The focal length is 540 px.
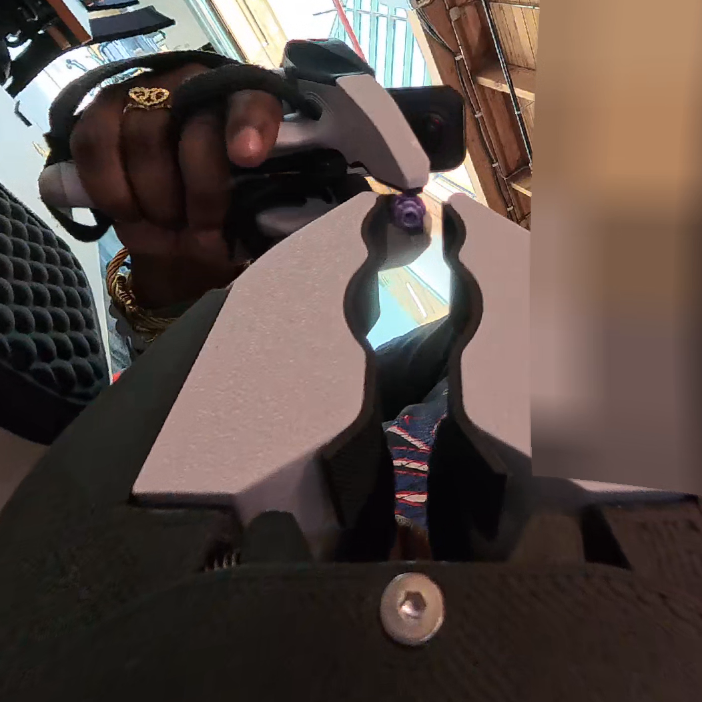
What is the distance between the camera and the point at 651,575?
0.06 meters

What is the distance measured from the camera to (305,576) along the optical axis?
5.8 cm

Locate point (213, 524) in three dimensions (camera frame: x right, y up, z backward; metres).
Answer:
(-0.014, -0.018, -0.068)

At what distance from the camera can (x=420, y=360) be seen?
36.5 centimetres

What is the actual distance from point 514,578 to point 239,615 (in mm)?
26

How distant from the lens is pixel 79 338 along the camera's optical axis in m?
0.30

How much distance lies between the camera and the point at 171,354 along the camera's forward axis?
0.09 metres

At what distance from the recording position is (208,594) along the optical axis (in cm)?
5.9

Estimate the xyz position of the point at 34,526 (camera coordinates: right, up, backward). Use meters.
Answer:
(-0.034, -0.018, -0.070)

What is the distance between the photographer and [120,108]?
18.2cm

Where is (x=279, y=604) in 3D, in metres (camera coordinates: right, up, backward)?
(-0.006, -0.022, -0.057)

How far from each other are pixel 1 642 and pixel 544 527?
0.05m

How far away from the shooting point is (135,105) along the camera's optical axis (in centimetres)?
17.8

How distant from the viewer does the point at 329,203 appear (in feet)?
0.64
